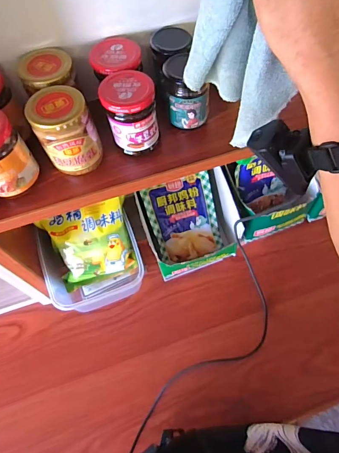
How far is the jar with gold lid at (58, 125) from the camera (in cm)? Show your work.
Endpoints: (47, 87), (82, 175)
Physical size ~ 11.4 cm
Apparent size = sqrt((82 - 47)**2 + (175 - 87)**2) = 95 px
Focal length ~ 320 px
Distance = focal length * physical size / apparent size = 320 * 11.4 / 95 = 38.4 cm
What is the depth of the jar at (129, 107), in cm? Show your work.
Endpoints: (128, 70), (128, 155)
Physical size ~ 10.9 cm
Apparent size = 155 - 70 = 85 px
Distance = focal length * physical size / apparent size = 320 * 10.9 / 85 = 41.0 cm
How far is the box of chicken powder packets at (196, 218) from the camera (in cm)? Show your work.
Endpoints: (171, 182), (202, 268)
Physical size ~ 18.1 cm
Apparent size = sqrt((202 - 171)**2 + (268 - 182)**2) = 91 px
Distance = focal length * physical size / apparent size = 320 * 18.1 / 91 = 63.6 cm
